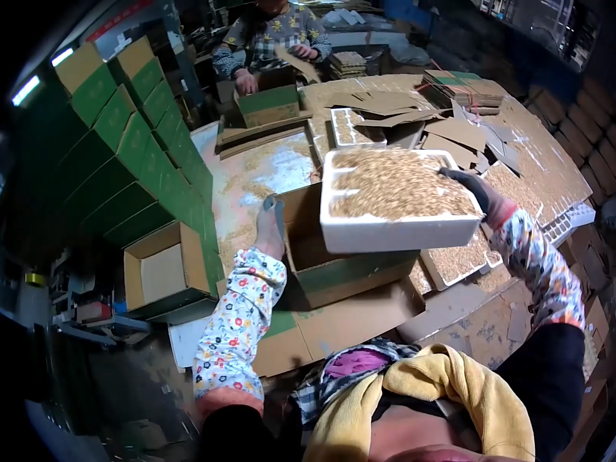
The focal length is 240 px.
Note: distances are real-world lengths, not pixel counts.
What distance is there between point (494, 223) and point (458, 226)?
0.281 ft

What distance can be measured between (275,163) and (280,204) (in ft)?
1.877

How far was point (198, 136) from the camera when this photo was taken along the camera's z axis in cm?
111.8

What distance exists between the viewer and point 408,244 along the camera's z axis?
0.320 m

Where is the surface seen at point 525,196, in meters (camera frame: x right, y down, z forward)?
(0.694, -0.119, 0.518)

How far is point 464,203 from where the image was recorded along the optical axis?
0.955 feet

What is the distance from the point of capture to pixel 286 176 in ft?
3.021

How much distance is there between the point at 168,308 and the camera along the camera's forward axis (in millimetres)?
536

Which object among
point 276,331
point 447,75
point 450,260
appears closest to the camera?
point 276,331

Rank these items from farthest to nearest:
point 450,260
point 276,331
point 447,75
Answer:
1. point 447,75
2. point 450,260
3. point 276,331

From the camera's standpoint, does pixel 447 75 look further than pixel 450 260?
Yes

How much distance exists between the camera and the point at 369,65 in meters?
2.366

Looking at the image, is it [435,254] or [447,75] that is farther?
[447,75]

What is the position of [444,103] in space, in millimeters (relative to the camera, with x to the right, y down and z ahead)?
(631, -630, 878)

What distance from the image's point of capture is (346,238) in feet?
1.053

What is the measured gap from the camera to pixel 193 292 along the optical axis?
0.510 m

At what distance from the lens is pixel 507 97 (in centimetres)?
104.6

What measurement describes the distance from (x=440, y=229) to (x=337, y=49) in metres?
2.612

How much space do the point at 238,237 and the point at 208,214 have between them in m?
0.146

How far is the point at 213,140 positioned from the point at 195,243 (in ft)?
2.420

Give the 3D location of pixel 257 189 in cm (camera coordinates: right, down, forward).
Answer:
(-20.0, -16.2, 90.4)

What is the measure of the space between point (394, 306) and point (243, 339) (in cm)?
36.7
